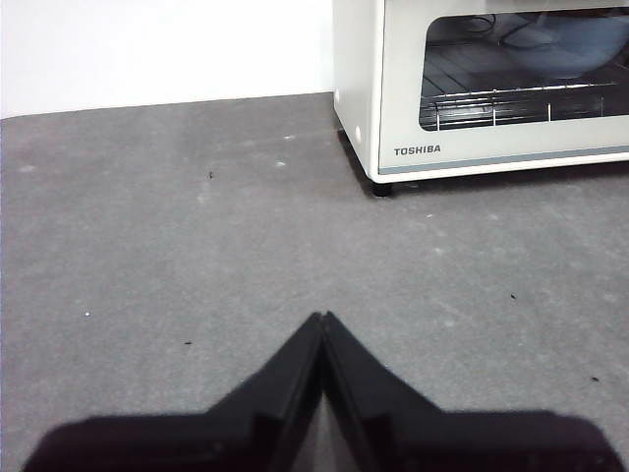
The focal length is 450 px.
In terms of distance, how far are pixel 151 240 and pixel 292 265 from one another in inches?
4.96

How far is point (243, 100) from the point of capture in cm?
67.4

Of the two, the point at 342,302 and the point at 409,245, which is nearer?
the point at 342,302

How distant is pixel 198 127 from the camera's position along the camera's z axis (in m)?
0.590

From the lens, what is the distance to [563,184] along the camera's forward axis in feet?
1.413

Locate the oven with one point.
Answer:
(473, 88)

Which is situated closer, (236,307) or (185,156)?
(236,307)

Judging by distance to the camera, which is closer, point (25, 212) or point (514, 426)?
point (514, 426)

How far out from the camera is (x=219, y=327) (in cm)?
29.1

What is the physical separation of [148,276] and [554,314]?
11.23 inches

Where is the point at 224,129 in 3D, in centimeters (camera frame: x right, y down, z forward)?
(-12.6, -13.9, 58.0)

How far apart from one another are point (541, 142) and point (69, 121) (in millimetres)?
598

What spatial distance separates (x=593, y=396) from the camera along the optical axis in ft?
0.784

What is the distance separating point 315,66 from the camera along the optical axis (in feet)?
2.193

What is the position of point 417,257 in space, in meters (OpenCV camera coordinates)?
(0.074, 0.016, 0.346)

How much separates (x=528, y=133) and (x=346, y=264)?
20.1 centimetres

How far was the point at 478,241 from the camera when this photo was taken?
1.181ft

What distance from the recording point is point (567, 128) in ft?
1.292
